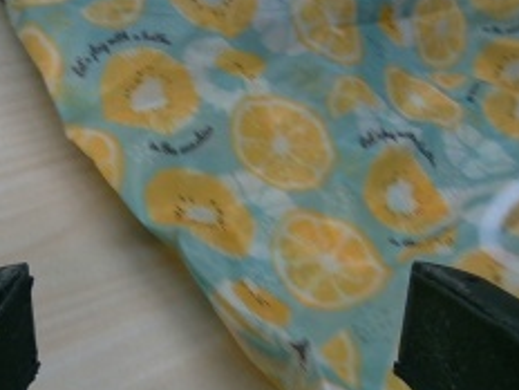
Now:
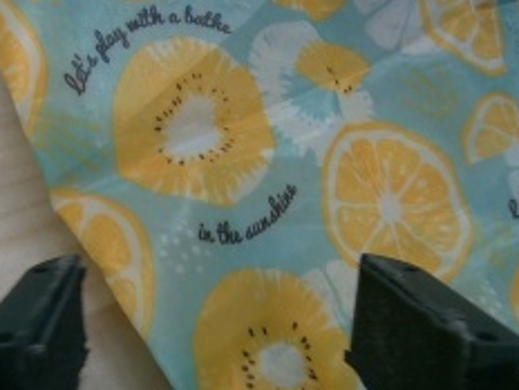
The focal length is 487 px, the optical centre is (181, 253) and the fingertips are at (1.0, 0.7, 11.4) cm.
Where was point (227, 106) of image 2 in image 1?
[169, 84]
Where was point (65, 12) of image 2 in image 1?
[72, 34]
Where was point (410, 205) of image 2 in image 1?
[294, 143]
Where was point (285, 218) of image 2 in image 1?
[205, 143]
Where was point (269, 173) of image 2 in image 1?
[195, 119]
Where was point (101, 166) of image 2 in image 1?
[94, 114]
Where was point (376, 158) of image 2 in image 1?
[271, 116]
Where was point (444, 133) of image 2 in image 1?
[315, 100]
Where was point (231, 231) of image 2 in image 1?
[170, 147]
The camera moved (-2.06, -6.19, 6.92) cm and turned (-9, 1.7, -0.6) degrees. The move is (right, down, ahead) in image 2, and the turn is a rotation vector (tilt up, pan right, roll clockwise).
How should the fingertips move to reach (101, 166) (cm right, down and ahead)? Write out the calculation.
Same point in image 1: (94, 114)
Lens distortion: small
Without the rotation = (94, 114) rotated by (9, -1.7, 0.6) degrees = (75, 24)
Shift in y = 24 − 166 = -142 px
Pixels from centre = 24 − 253 = -229 px
Depth = (focal length × move down − pixels from centre × move ahead) ÷ shift = (487 × (-6.19) − (-229) × 6.92) ÷ (-142) = (-3014.53 − (-1584.68)) ÷ (-142) = -1429.85 ÷ (-142) = 10.1 cm
Right of the camera = (x − centre x) × depth ÷ focal length = (101 − 181) × 10.1 ÷ 487 = -1.7 cm
Down from the camera = (y − centre y) × depth ÷ focal length = (166 − 253) × 10.1 ÷ 487 = -1.8 cm
Offset = (right, down, depth) − fingertips = (-1.7, -1.8, 10.1) − (1.0, 0.7, 11.4) = (-2.7, -2.5, -1.3) cm
Is that point where the fingertips would close? no
